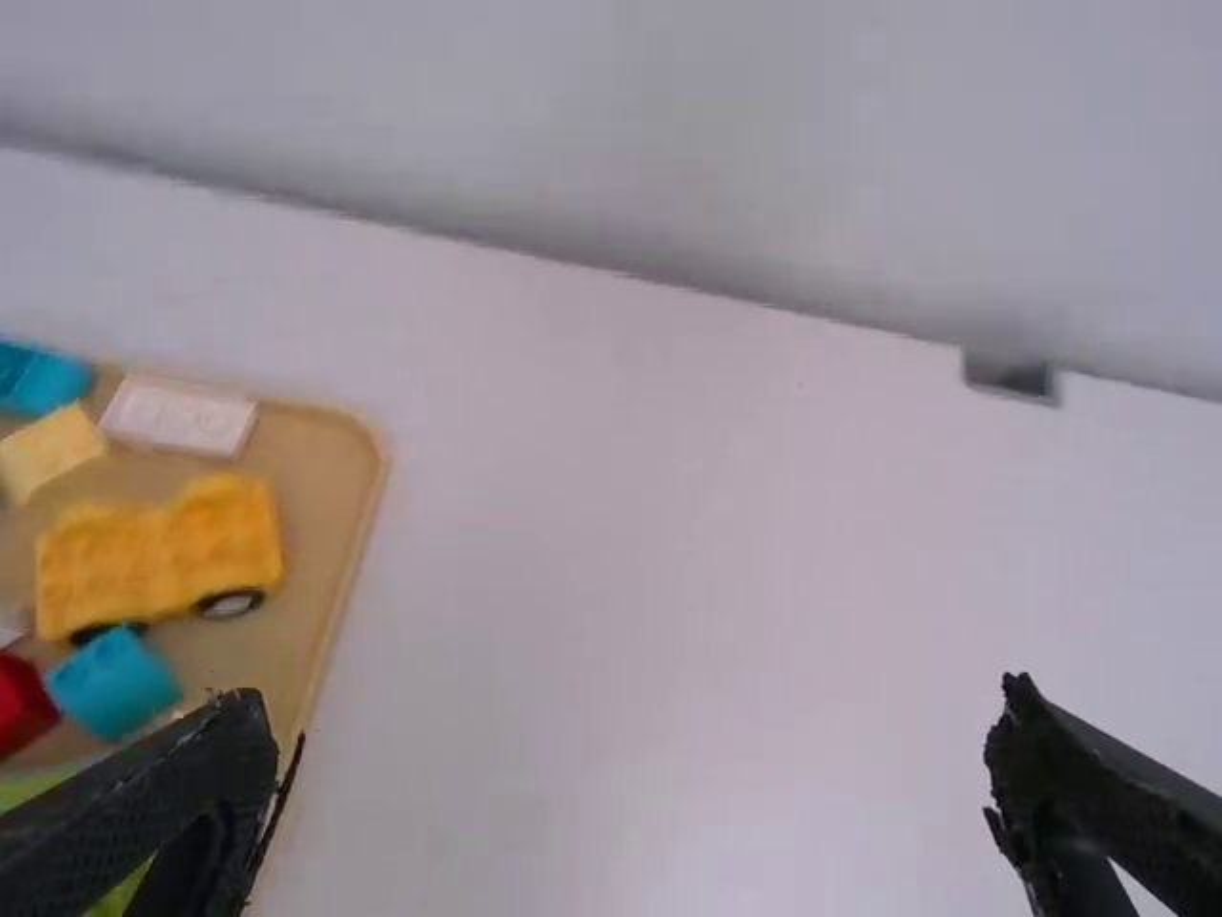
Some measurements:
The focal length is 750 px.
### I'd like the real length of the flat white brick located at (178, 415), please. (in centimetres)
6.8

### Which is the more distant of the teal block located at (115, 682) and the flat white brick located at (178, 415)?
flat white brick

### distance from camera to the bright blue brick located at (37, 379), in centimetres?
34.9

